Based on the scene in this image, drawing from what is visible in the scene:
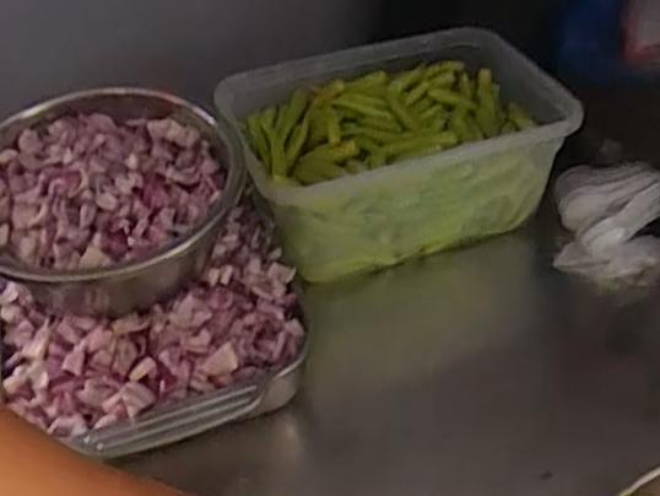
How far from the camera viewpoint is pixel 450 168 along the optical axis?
786 mm

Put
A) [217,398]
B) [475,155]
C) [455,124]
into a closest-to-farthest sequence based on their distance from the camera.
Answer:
[217,398] → [475,155] → [455,124]

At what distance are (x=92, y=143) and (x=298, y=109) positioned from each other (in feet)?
0.845

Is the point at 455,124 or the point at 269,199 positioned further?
the point at 455,124

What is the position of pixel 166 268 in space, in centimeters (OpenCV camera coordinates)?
(-14.6, 1.8, 70.9)

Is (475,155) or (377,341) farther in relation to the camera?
(377,341)

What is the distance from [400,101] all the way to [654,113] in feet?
0.937

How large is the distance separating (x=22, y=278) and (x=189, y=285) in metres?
0.152

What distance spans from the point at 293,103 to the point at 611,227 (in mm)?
382

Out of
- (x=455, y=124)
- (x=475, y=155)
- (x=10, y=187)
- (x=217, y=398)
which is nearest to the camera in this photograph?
(x=217, y=398)

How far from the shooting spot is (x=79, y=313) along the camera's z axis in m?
0.702

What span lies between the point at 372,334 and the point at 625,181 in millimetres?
330

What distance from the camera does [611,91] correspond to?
870 millimetres

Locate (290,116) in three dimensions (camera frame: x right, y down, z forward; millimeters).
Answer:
(-46, -153, 914)

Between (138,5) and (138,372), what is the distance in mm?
440

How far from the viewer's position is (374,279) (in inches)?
33.54

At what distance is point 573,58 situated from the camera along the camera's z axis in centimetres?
87.9

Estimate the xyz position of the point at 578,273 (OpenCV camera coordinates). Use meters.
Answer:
(0.267, 0.027, 0.839)

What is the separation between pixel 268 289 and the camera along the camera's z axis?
734 mm

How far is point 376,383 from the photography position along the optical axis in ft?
3.052

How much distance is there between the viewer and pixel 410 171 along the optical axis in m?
0.778

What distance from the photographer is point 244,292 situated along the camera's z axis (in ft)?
2.401

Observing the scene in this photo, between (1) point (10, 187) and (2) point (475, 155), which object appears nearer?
(1) point (10, 187)
